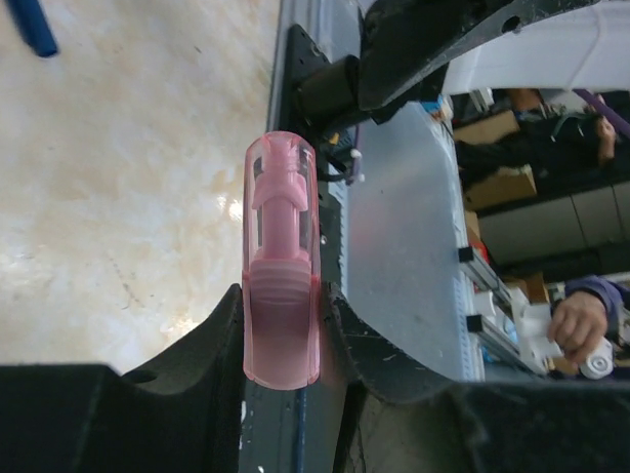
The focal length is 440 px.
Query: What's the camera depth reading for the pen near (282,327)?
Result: That's 134 mm.
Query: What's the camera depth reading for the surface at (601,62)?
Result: That's 346 mm.
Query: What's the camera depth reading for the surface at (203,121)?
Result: That's 320 mm.
